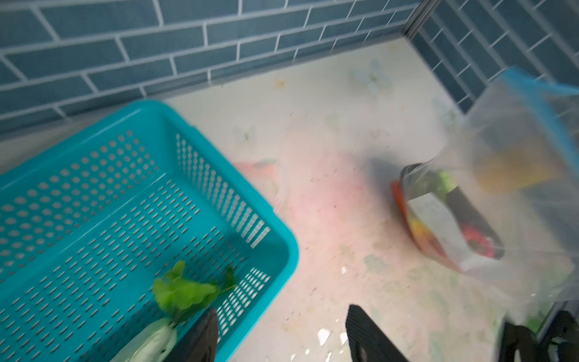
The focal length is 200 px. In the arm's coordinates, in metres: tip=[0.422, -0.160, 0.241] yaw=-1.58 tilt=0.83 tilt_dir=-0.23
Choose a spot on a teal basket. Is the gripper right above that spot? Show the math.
Teal basket: pixel (131, 199)
Spot straight below the gripper: (248, 291)
Offset right in the image ≈ -0.173 m
Offset up in the image ≈ 0.119 m
Image right, in the arm's axes = (cos(yaw), sin(yaw)) = (cos(-1.58), sin(-1.58)) = (-0.009, -1.000)
Image up, in the arm's axes = (-sin(yaw), cos(yaw)) = (1.000, -0.009)
Move = offset right × image right + offset up × image up = -0.173 × (-0.009, -1.000) + 0.119 × (1.000, -0.009) = (0.121, 0.172) m
Target = tip + move = (0.422, -0.160) + (0.121, 0.172) = (0.543, 0.012) m
Length of the move = √(0.121² + 0.172²) = 0.210 m
Lined up (within 0.02 m)? 0.210 ≥ 0.02, so no
